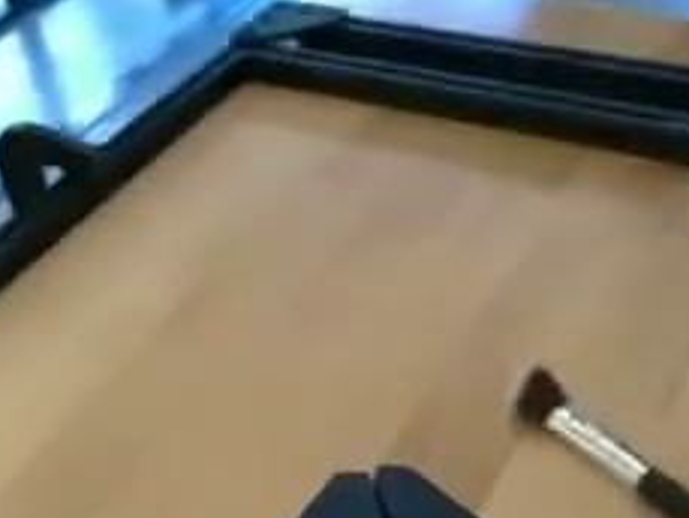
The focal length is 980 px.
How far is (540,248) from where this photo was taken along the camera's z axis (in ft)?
1.71

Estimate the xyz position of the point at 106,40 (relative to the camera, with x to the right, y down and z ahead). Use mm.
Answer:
(-723, -655, 2973)

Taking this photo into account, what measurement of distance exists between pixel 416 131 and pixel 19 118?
7.375 feet

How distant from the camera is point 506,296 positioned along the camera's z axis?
0.49 meters

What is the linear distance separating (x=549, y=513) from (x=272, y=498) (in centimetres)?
11.2

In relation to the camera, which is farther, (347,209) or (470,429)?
(347,209)

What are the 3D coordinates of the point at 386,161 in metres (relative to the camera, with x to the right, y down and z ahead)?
(0.024, -0.057, 0.598)

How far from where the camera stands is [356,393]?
446mm

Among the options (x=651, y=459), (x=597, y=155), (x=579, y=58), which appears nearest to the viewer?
(x=651, y=459)

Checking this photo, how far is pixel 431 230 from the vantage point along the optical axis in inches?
21.32

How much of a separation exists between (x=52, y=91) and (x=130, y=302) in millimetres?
2390

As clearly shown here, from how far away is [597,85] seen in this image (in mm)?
619

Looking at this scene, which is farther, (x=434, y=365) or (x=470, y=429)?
(x=434, y=365)

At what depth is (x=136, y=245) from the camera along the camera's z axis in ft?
1.81

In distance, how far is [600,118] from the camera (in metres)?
0.58

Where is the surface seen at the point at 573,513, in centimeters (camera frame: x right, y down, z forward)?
(9.0, 10.1, 38.5)

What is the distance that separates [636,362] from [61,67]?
2.66 metres

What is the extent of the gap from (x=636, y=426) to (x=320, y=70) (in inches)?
13.56

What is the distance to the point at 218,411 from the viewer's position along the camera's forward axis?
17.45 inches

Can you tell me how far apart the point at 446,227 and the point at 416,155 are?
0.07m

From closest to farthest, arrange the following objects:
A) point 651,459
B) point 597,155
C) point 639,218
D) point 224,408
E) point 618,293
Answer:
1. point 651,459
2. point 224,408
3. point 618,293
4. point 639,218
5. point 597,155

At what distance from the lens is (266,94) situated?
26.67 inches
